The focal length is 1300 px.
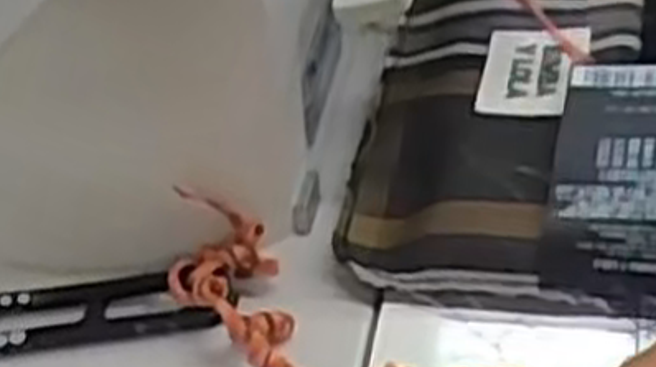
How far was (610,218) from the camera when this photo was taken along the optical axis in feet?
1.209

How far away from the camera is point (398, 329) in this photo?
37.5 cm

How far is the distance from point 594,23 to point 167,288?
17.7cm

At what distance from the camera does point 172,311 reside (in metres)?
0.374

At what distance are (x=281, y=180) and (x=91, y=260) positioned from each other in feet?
0.203

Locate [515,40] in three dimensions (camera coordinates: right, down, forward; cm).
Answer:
(6.5, -5.0, 44.9)

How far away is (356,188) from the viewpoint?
0.409m

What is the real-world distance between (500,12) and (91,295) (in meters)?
0.180

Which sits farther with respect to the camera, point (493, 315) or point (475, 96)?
point (475, 96)

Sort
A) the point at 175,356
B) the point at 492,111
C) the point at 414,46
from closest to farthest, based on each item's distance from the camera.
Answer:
the point at 175,356, the point at 492,111, the point at 414,46

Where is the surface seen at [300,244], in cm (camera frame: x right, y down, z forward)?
(-0.8, 1.9, 40.5)

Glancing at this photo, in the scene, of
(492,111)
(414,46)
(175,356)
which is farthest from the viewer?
(414,46)

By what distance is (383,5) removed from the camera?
0.385 metres

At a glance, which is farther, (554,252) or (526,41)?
(526,41)

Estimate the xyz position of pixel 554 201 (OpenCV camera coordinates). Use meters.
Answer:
(0.066, 0.005, 0.377)

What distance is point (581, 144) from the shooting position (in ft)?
1.287

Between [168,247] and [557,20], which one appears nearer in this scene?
[168,247]

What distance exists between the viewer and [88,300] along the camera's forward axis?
1.248ft

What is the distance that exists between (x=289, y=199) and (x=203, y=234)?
28 millimetres

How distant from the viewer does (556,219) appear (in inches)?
14.67

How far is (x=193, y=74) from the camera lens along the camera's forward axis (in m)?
0.363

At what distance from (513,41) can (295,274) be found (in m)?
0.125
